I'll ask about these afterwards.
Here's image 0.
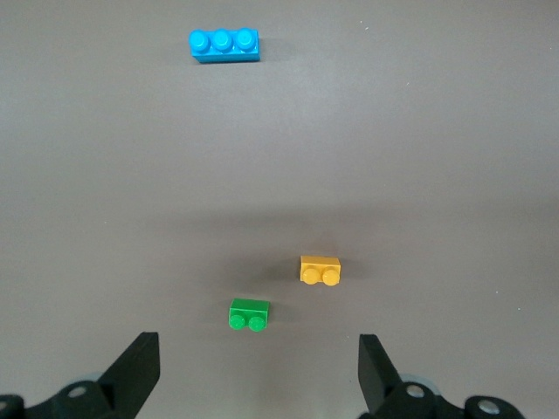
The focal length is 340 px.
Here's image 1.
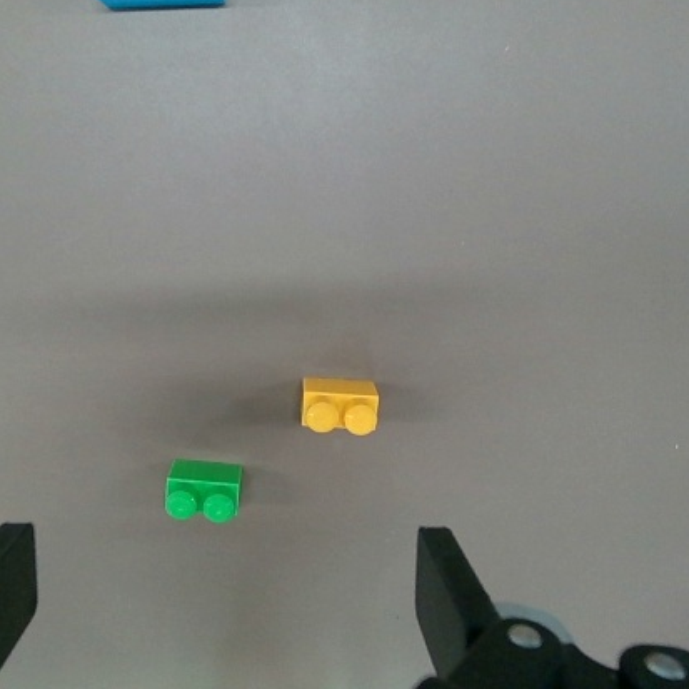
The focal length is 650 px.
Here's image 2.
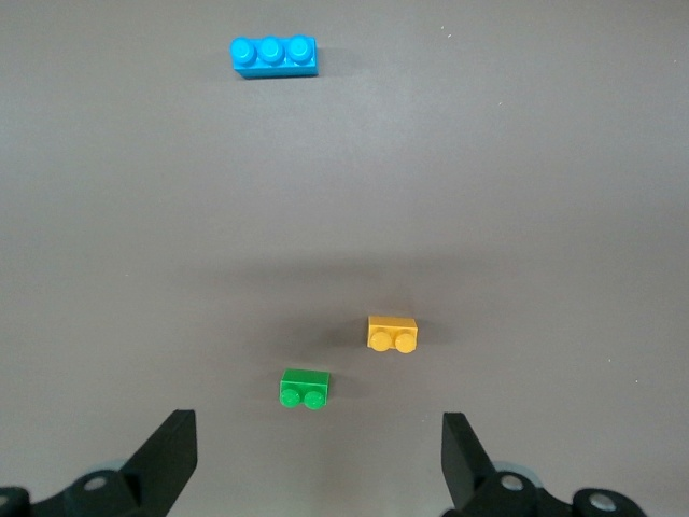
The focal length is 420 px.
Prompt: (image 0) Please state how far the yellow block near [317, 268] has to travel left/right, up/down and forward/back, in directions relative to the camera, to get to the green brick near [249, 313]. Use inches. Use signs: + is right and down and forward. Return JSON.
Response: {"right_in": -4.3, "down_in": 3.1, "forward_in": 0.8}

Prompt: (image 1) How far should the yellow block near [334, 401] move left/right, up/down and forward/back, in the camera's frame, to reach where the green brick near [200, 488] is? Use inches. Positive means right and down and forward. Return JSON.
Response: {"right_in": -4.4, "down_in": 3.1, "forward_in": 0.8}

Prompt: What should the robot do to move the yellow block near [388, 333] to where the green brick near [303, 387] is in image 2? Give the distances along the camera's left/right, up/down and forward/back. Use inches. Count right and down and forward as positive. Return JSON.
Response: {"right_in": -4.4, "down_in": 2.9, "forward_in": 0.8}

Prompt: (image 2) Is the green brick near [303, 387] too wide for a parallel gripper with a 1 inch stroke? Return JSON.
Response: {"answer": true}

